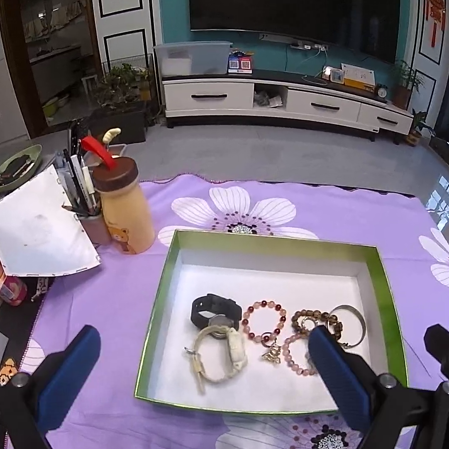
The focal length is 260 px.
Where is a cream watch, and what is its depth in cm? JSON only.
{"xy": [222, 359], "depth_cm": 28.5}
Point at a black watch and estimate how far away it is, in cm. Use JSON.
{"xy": [215, 311], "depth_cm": 25.6}
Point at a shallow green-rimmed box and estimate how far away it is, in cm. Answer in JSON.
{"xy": [269, 240], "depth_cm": 31.1}
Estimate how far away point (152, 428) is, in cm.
23.2
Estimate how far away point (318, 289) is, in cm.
33.6
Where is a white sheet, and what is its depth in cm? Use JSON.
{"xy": [37, 235], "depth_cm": 33.0}
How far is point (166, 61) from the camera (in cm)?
129.4
